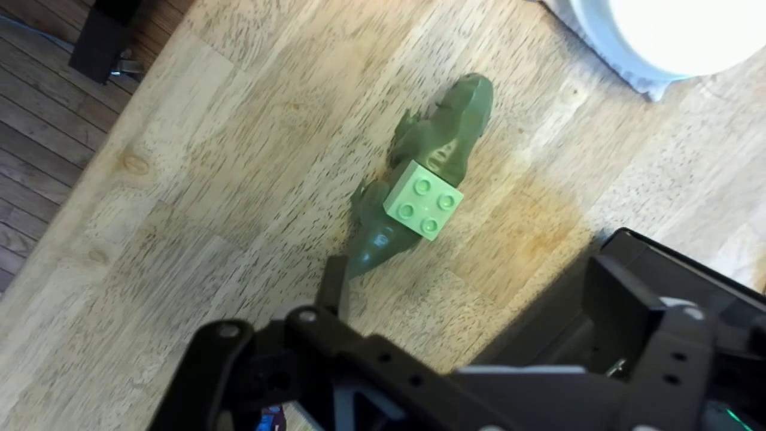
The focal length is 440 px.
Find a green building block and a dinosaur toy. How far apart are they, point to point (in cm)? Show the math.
Green building block: pixel (423, 200), depth ≈ 23.9 cm
Dinosaur toy: pixel (446, 135), depth ≈ 25.0 cm
Offset across the image ≈ 4.0 cm
Depth offset = 25.0 − 23.9 = 1.1 cm
Straight-line distance = √(offset across the image² + depth offset²) = √(4.0² + 1.1²) = 4.1 cm
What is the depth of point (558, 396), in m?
0.089
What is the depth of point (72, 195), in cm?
27.8
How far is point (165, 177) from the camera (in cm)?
28.1
